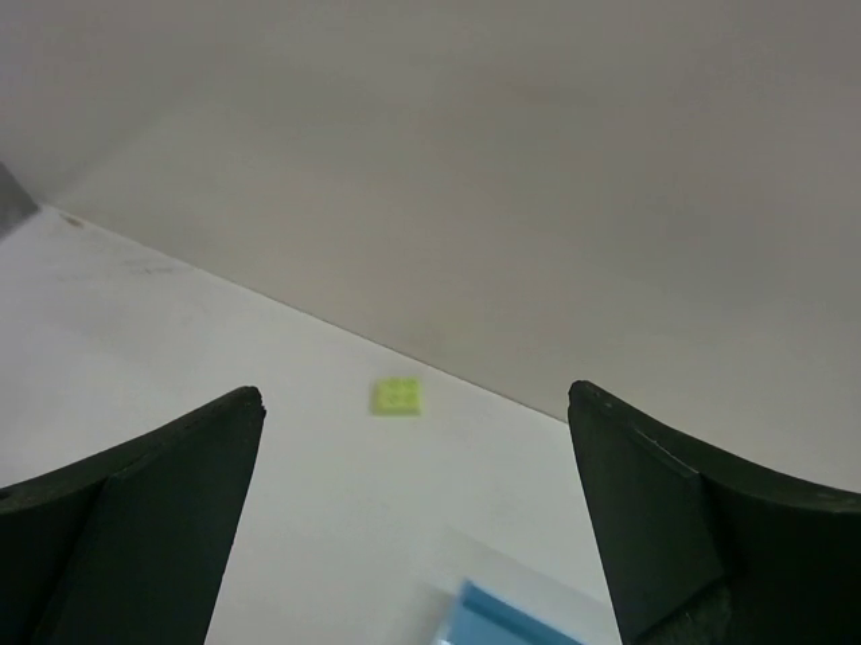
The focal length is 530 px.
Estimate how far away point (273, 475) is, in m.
0.472
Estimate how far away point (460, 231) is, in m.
0.370
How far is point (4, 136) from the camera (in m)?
0.588
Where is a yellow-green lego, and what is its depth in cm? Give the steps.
Position in the image: (396, 397)
Edge pixels: (373, 397), (420, 397)
Apparent span = 420 - 373 = 47 px
Actual span: about 4.6 cm
Depth = focal length * actual span / apparent span = 530 * 4.6 / 47 = 51.9 cm
